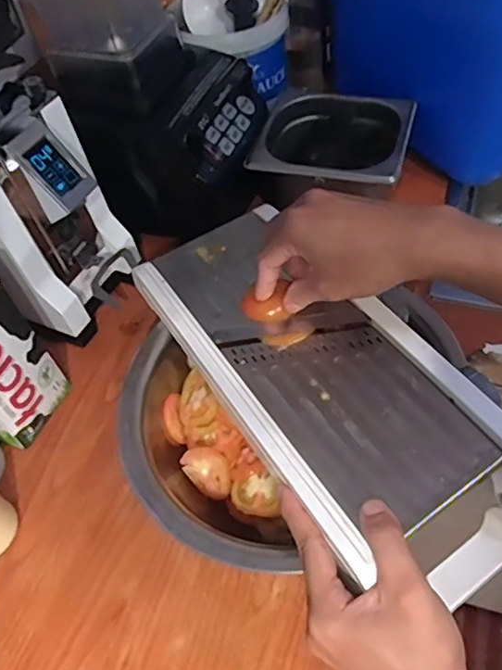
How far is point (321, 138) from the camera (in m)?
0.656
